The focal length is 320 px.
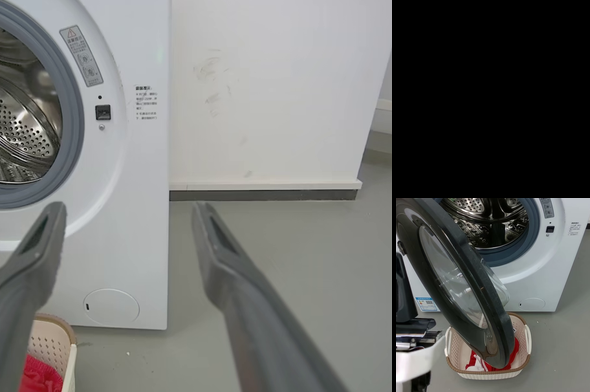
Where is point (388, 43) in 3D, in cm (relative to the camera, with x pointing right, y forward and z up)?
(53.1, 102.0, 43.2)

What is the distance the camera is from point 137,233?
53.9 centimetres

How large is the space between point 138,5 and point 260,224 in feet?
2.693

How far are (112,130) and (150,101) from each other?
0.075 meters

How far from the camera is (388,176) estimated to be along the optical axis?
1.425 metres

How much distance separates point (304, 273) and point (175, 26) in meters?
0.759

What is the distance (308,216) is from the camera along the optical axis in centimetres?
114.4

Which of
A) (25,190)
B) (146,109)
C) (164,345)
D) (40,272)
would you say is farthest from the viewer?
(164,345)

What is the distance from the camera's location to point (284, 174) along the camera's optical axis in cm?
117.8

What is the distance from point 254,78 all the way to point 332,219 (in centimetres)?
50.6

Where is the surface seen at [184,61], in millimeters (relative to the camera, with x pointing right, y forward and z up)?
(-38, 964, 400)

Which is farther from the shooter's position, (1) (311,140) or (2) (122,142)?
(1) (311,140)

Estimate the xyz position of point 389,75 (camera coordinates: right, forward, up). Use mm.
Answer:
(797, 1527, 507)

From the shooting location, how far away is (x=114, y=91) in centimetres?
43.9

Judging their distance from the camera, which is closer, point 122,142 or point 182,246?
point 122,142

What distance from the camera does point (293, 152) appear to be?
3.757ft

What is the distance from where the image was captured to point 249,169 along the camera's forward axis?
1.156 metres

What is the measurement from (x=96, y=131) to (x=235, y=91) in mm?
660

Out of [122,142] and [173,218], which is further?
[173,218]

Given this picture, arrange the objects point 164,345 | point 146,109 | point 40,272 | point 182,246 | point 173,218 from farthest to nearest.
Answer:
point 173,218 → point 182,246 → point 164,345 → point 146,109 → point 40,272

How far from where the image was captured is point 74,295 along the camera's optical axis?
1.961ft

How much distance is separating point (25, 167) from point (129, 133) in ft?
1.749

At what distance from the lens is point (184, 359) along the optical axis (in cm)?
64.7
